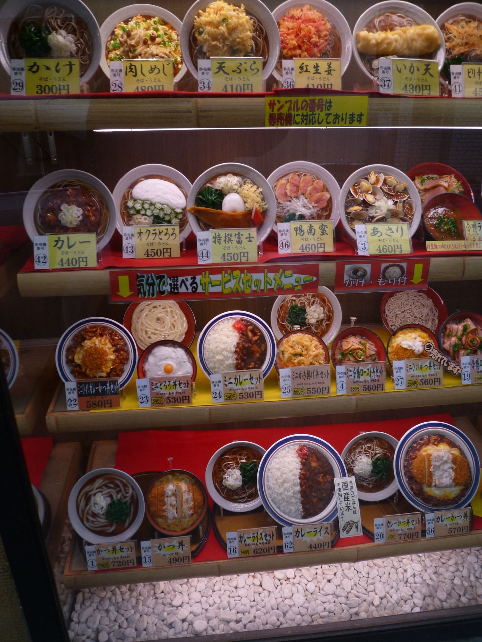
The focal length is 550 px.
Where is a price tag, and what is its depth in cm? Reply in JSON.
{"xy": [45, 76], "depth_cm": 113.5}
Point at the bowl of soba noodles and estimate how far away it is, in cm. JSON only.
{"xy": [106, 506], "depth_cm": 137.2}
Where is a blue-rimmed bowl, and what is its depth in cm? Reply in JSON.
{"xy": [265, 466], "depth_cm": 142.6}
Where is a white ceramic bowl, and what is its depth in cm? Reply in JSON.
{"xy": [58, 179], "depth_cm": 126.3}
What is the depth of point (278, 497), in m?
1.400
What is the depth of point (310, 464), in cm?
142.4
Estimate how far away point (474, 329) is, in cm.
147.2
